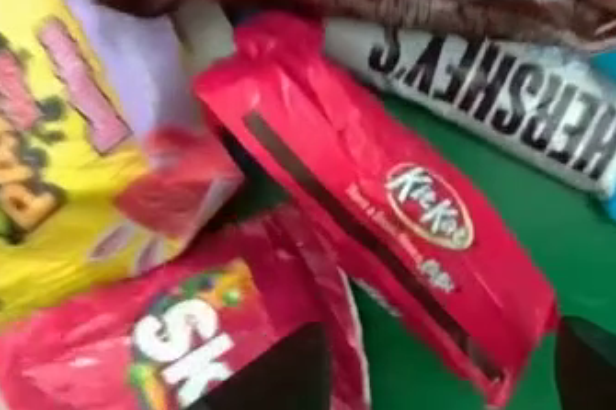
Q: 13 millimetres wide hole, the red candy @ (410, 227) pass or not
Reply YES or NO.
A: NO
Q: What's the end-to-end length of the red candy @ (410, 227), in mm?
A: 74
Q: From the camera, how far is the red candy @ (410, 227), in mm?
A: 103
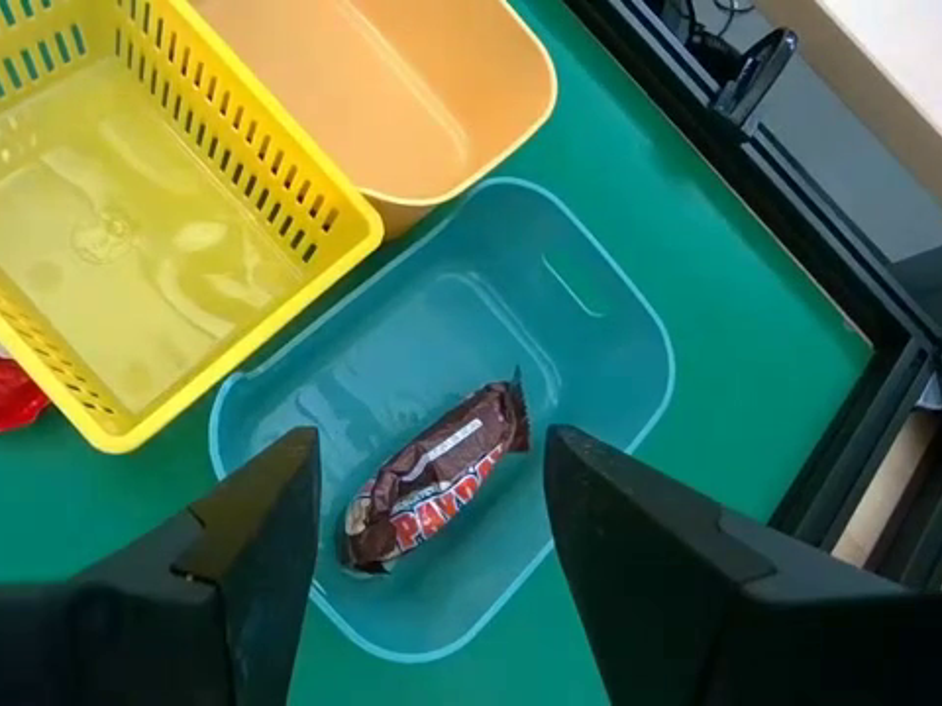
Q: 50 millimetres wide hole, the brown PayDay bar pass or not
Reply YES or NO.
A: YES
Q: What's the end-to-end length of the brown PayDay bar, in mm?
A: 89
Q: From the camera, how far is the yellow basket @ (103, 183), in mm?
A: 246
